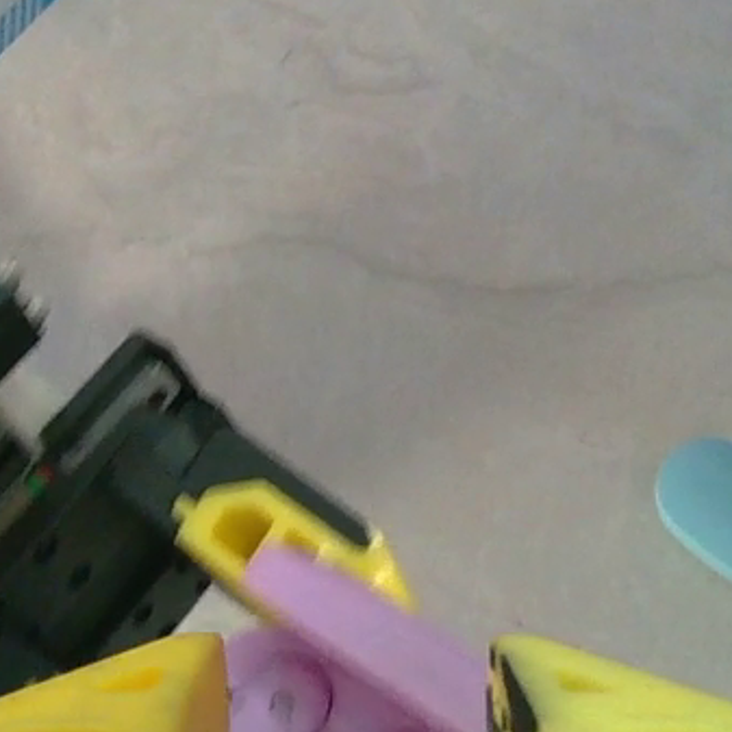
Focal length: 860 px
The pale pink case seen at (357, 713) — how far ahead of the fingertips along the approach axis (cm)?
Answer:
Approx. 4.3 centimetres.
In the gripper's camera frame: up or down to point at the pale pink case seen at (357, 713)?
Answer:
Down.
